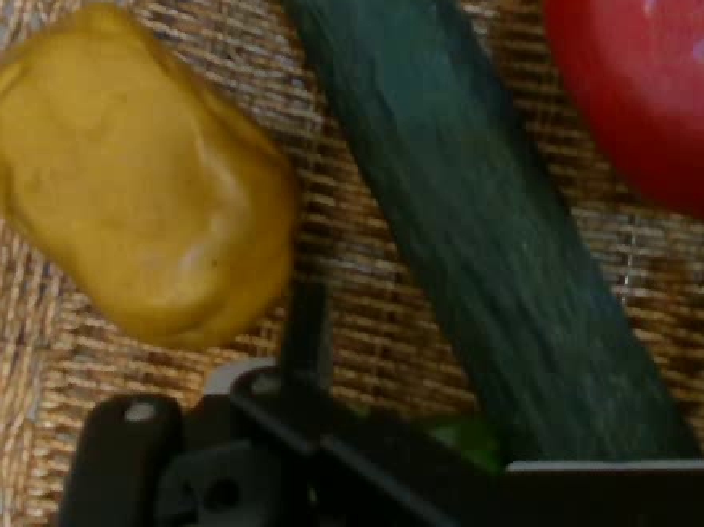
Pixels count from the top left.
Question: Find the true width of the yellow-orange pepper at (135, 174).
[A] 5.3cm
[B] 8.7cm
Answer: A

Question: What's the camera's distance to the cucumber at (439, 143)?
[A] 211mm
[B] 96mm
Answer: A

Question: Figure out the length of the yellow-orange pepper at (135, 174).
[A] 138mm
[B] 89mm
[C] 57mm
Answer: B

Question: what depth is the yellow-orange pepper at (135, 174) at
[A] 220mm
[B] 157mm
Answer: A

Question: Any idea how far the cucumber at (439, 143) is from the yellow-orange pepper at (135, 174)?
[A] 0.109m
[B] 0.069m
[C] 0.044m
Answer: B

